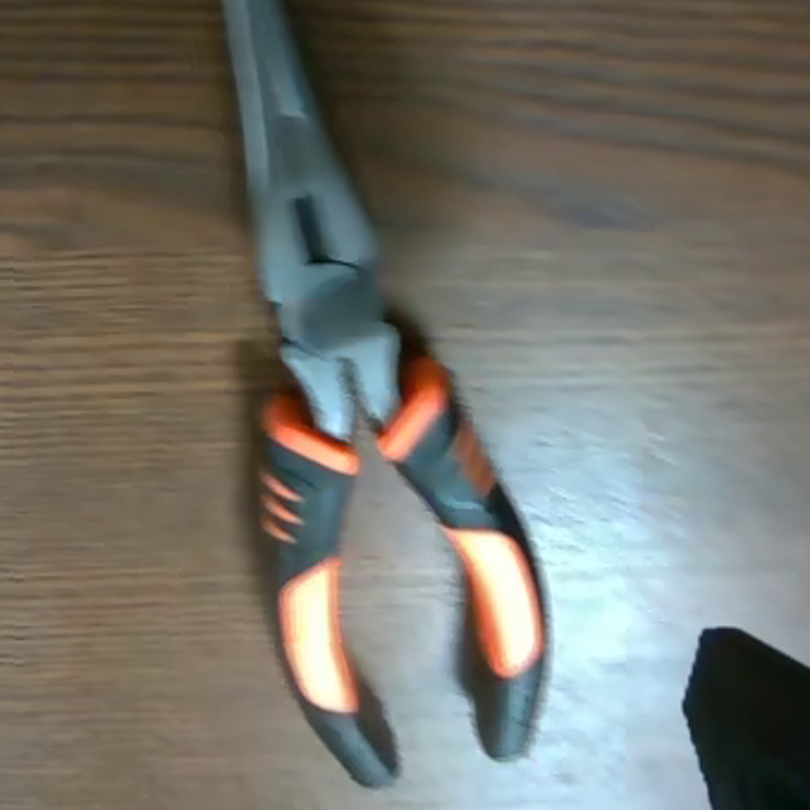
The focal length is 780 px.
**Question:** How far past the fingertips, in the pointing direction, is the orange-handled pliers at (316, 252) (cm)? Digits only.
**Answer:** 4.9

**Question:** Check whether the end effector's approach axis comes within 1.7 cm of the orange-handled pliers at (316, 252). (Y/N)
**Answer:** N

